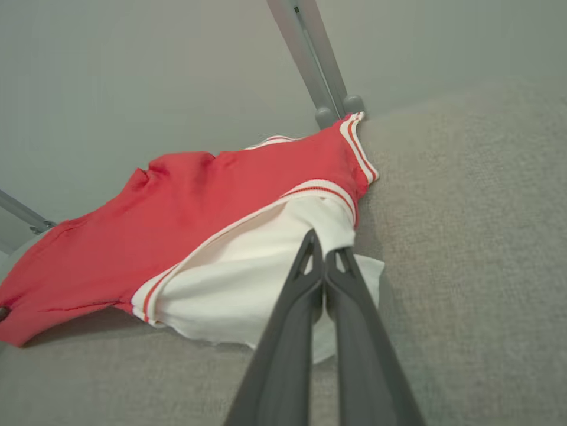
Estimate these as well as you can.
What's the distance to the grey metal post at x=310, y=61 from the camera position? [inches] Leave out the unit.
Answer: 22
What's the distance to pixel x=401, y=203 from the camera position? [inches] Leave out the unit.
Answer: 8
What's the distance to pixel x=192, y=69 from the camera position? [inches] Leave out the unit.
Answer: 23
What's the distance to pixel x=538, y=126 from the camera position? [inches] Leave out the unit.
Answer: 7
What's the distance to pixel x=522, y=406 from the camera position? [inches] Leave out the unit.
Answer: 4
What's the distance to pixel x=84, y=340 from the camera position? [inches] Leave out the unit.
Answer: 10
